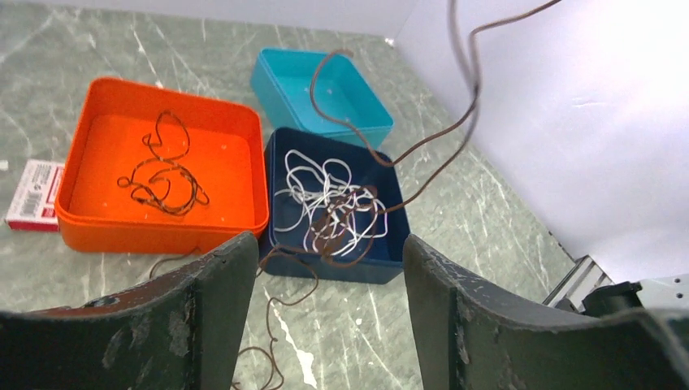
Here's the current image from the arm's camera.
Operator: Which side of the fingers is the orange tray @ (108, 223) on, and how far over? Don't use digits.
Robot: Twenty centimetres left.
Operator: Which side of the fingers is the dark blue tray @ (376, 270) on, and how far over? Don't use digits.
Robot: Four centimetres right.
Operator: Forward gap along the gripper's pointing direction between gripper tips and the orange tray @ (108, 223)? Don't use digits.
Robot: Nine centimetres.
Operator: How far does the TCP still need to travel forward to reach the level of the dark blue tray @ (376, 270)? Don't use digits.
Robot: Eleven centimetres.
